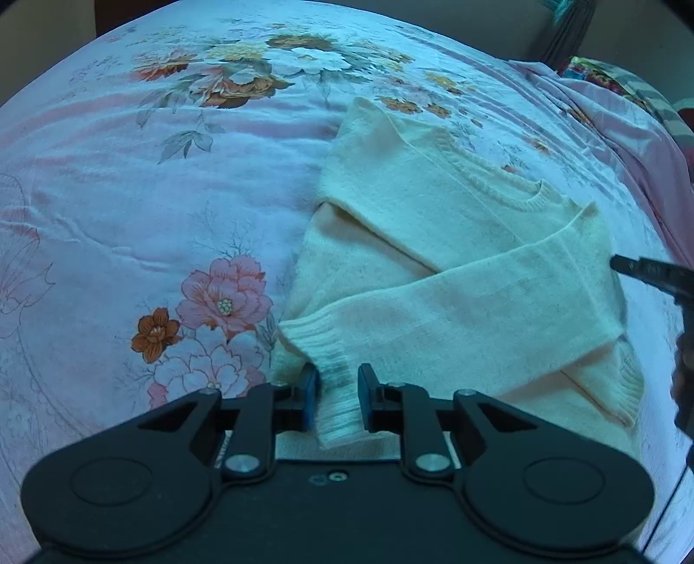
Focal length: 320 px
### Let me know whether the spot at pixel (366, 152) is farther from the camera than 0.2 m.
yep

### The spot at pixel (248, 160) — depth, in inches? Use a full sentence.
Seen from the camera, the spot at pixel (248, 160) lies at a depth of 10.3 in.

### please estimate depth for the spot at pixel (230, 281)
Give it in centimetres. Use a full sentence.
Looking through the camera, the spot at pixel (230, 281) is about 19.9 cm away.

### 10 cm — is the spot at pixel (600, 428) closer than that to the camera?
nope

